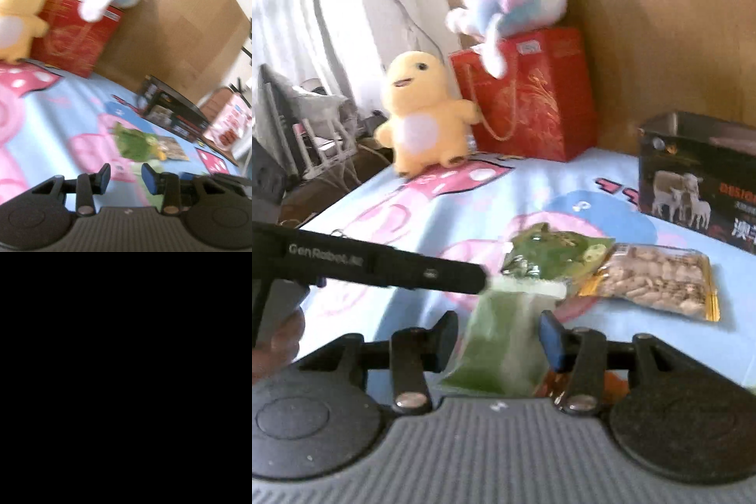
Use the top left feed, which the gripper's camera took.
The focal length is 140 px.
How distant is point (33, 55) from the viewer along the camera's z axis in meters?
0.276

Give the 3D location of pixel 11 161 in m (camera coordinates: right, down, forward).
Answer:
(-0.120, 0.036, 0.113)

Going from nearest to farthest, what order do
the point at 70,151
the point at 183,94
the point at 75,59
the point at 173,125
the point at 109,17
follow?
1. the point at 70,151
2. the point at 109,17
3. the point at 75,59
4. the point at 173,125
5. the point at 183,94

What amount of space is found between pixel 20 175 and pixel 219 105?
648 mm

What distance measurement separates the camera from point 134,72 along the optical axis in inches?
17.57

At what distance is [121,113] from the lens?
29.8cm

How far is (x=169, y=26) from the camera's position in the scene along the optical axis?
0.347 meters

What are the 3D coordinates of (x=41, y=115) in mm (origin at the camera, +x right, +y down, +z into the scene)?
(-114, -15, 170)

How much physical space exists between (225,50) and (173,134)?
36.8 centimetres

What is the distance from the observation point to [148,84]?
0.352 meters

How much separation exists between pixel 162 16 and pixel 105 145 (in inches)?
15.74

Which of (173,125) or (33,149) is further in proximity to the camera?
(173,125)

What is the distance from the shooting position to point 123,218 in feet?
0.165

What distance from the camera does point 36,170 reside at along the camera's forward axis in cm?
12.5

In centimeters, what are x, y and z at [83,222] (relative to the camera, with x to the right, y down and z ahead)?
(-1.7, 3.9, 4.7)

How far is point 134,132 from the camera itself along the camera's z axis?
9.76 inches

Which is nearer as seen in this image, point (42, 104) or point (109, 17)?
point (42, 104)

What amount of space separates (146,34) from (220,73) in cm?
29.9

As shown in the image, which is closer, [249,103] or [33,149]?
[33,149]

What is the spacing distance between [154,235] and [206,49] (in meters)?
0.515

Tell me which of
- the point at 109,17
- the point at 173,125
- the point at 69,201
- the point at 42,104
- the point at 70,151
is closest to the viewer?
the point at 69,201

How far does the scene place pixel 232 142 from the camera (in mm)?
513

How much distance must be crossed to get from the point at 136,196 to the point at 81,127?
4.88 inches
